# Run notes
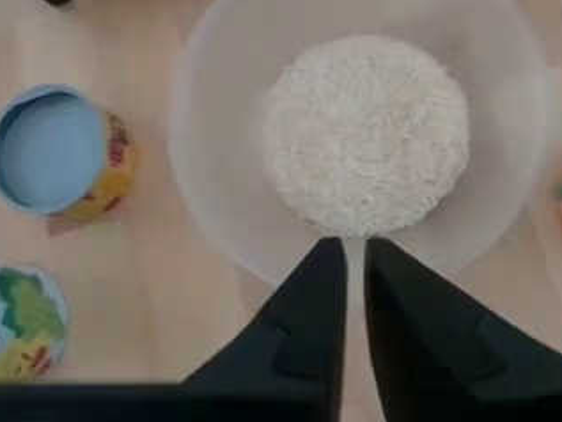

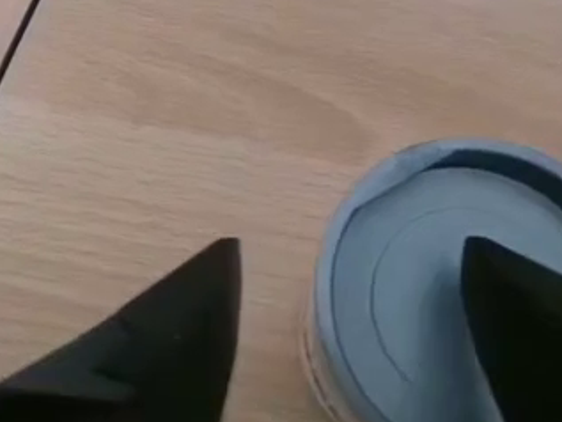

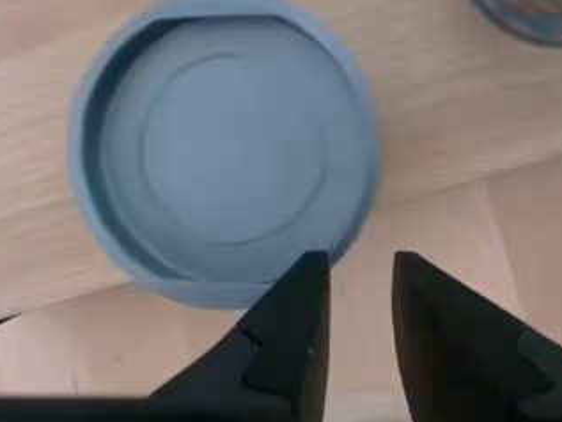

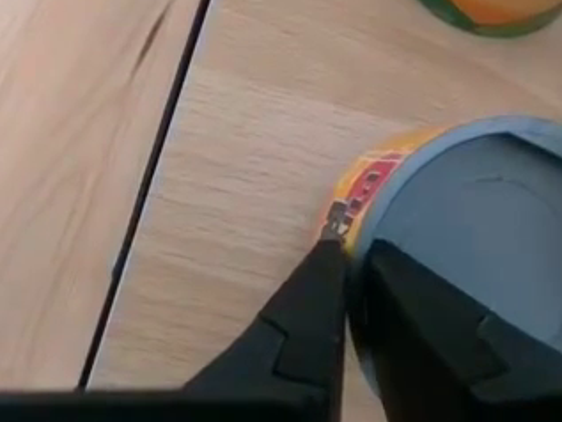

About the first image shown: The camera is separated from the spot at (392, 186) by 10.1 inches.
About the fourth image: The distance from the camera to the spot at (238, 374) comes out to 2.4 inches.
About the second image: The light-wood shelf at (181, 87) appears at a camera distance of 7.2 inches.
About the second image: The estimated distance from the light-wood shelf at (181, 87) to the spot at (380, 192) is 3.8 inches.
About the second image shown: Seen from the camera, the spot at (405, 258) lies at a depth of 4.2 inches.
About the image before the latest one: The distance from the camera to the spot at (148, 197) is 4.9 inches.
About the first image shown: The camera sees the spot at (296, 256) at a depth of 9.1 inches.
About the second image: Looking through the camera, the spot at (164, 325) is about 2.9 inches away.
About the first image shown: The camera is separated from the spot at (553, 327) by 9.9 inches.
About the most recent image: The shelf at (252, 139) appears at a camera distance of 6.3 inches.
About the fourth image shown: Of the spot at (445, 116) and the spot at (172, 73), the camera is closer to the spot at (445, 116).
